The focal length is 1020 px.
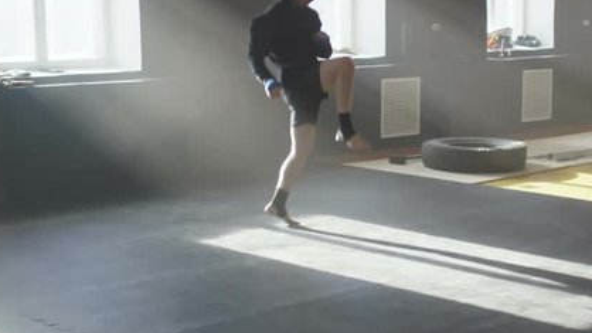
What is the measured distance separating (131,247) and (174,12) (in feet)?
8.61

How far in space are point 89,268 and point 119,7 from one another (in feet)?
9.96

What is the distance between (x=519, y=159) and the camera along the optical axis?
7733 mm

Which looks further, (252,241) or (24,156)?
(24,156)

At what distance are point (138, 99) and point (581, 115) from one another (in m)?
5.74

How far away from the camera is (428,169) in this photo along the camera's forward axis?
309 inches

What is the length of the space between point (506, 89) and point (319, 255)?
5656 mm

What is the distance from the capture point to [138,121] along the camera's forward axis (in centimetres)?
732

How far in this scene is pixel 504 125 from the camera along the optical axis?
10.3 metres

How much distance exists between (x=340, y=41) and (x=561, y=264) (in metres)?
4.91

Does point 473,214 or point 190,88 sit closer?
point 473,214

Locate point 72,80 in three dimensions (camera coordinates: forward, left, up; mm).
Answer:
(7031, 1509, 585)

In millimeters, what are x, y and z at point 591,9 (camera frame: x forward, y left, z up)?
(10925, -3196, 1704)

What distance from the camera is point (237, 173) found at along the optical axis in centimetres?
772

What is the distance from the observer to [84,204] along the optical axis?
665 centimetres

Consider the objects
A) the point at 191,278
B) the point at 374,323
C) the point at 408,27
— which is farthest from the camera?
the point at 408,27

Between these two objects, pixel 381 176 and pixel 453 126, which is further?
pixel 453 126

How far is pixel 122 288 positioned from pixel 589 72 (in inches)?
308

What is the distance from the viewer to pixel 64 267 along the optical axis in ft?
16.2

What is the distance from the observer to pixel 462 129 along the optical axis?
32.4 ft

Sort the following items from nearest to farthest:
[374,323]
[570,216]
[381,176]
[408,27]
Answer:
[374,323]
[570,216]
[381,176]
[408,27]

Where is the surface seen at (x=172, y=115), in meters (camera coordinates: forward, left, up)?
(7.51, 0.90, 0.37)

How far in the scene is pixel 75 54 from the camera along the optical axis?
7.41 meters
